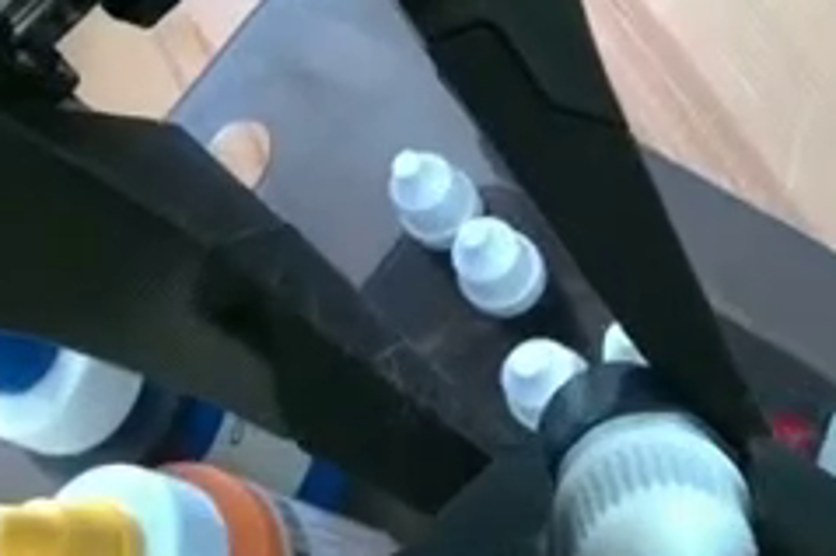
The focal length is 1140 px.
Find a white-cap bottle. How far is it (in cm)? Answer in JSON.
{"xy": [435, 197], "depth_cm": 25.9}
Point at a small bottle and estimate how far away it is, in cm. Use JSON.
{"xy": [169, 547], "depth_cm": 17.0}
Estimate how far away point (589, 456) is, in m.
0.098
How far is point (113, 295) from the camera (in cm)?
11.4
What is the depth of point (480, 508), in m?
0.088
